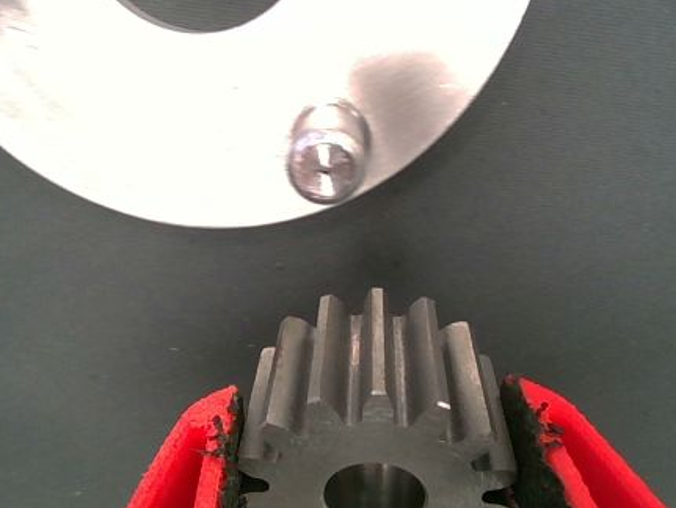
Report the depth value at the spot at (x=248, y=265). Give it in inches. 5.7 in
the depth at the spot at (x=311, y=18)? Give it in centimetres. 11.6 cm
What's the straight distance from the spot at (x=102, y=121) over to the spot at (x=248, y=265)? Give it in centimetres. 4.6 cm
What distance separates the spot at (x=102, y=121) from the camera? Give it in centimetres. 12.5 cm
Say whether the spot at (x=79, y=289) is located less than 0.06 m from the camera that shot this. No
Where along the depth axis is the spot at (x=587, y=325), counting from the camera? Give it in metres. 0.148 m
